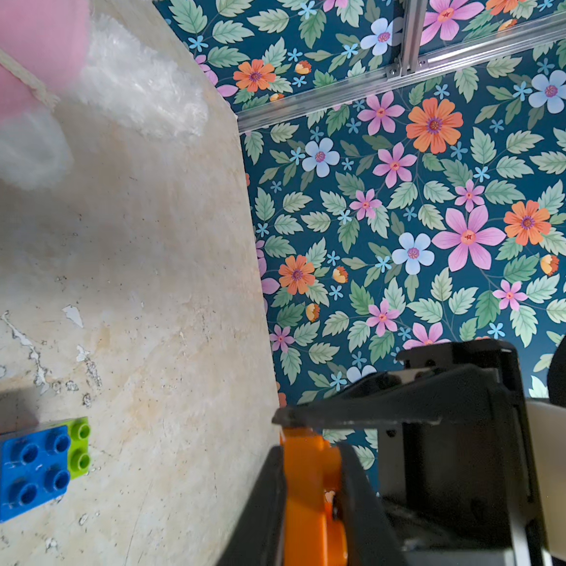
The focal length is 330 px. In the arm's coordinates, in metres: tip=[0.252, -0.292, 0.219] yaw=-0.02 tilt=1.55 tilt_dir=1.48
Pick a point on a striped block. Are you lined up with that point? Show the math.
Striped block: at (2, 470)
Going straight down, the gripper lands: left of the image
Gap right in the image ≈ 0.012 m
Gap up in the image ≈ 0.027 m
Image right, in the arm's axes = (cos(yaw), sin(yaw)) = (cos(-0.02), sin(-0.02)) = (1.000, -0.020)
Image up, in the arm's axes = (-sin(yaw), cos(yaw)) = (0.020, 1.000)
Move = gap right × image right + gap up × image up = 0.012 × (1.000, -0.020) + 0.027 × (0.020, 1.000) = (0.013, 0.027) m
New position = tip + move = (0.252, -0.292) + (0.013, 0.027) = (0.265, -0.265) m
Distance to move = √(0.013² + 0.027²) = 0.030 m
Lined up (within 0.02 m)? 0.030 ≥ 0.02, so no
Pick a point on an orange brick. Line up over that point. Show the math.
Orange brick: at (309, 492)
Going straight down, the gripper lands: left of the image
Gap right in the image ≈ -0.013 m, after correcting for the viewing angle (in raw pixels, the point is right of the landing spot)
Gap up in the image ≈ -0.014 m
Image right, in the arm's axes = (cos(yaw), sin(yaw)) = (cos(-0.02), sin(-0.02)) = (1.000, -0.020)
Image up, in the arm's axes = (-sin(yaw), cos(yaw)) = (0.020, 1.000)
Move = gap right × image right + gap up × image up = -0.013 × (1.000, -0.020) + (-0.014) × (0.020, 1.000) = (-0.013, -0.014) m
New position = tip + move = (0.252, -0.292) + (-0.013, -0.014) = (0.239, -0.306) m
Distance to move = √((-0.013)² + (-0.014)²) = 0.019 m
Lined up to begin with (within 0.02 m)? 0.019 < 0.02, so yes
